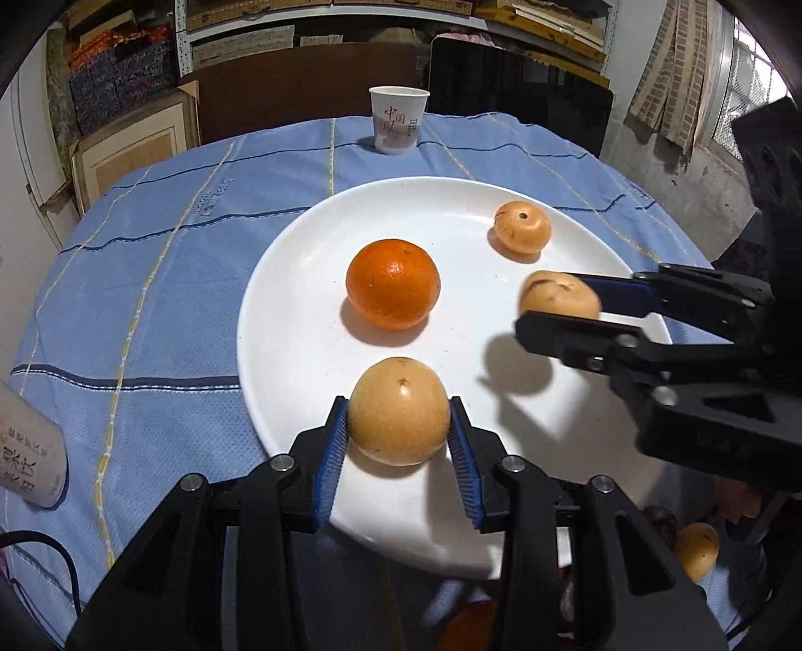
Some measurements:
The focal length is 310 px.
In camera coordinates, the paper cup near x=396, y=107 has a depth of 28.3 centimeters.
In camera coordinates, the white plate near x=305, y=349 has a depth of 14.7 centimeters.
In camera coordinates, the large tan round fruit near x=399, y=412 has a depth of 9.9 centimeters.
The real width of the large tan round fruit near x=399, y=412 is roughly 3.6 centimeters.
